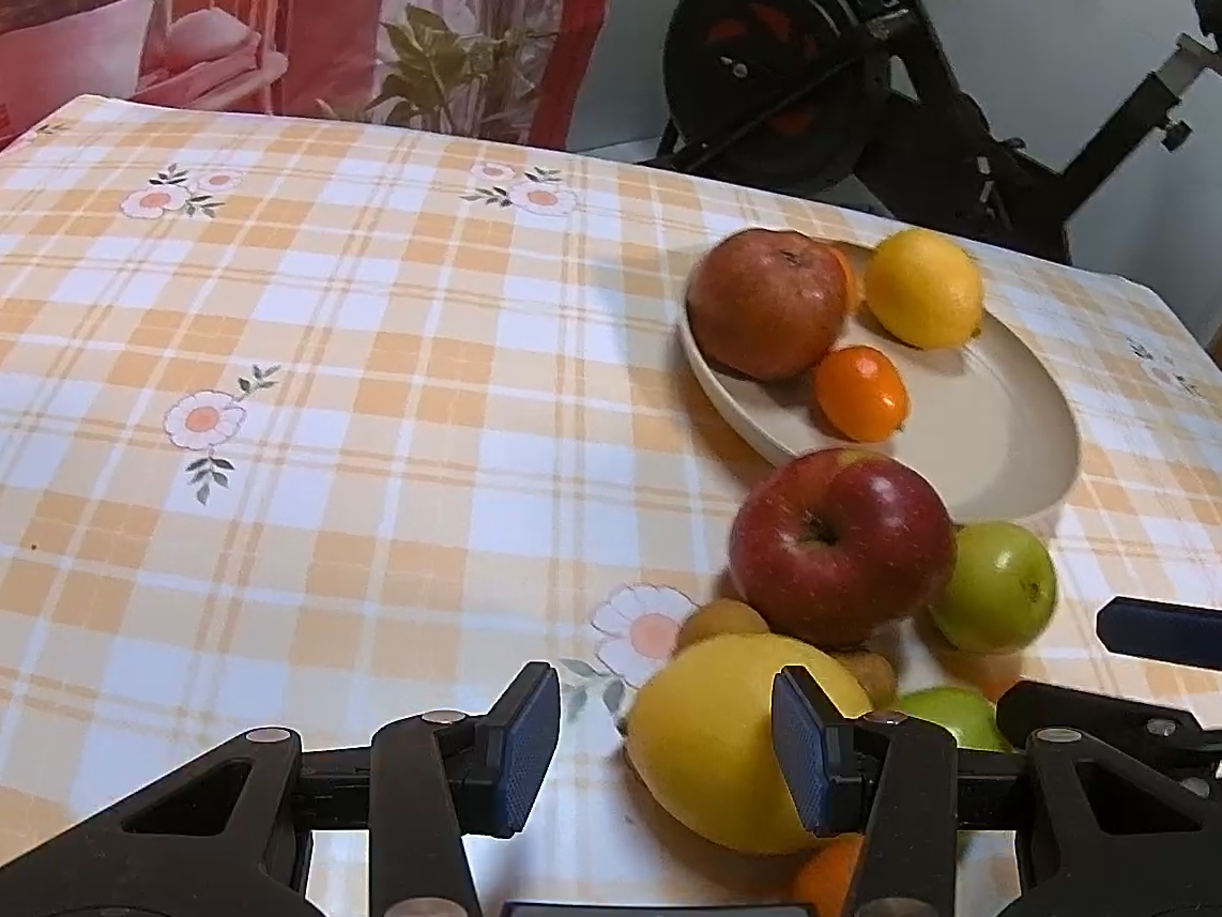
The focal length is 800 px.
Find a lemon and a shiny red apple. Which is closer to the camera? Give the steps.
Lemon: pixel (698, 742), depth: about 17.6 cm
Shiny red apple: pixel (840, 544), depth: about 22.4 cm
Compare the depths: 17.6 < 22.4
Closer: lemon
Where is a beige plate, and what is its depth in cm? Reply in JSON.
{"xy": [989, 432], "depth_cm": 36.2}
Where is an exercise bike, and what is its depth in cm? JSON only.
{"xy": [781, 46], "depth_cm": 123.0}
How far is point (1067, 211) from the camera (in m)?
1.066
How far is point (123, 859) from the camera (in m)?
0.059
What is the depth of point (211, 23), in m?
0.496
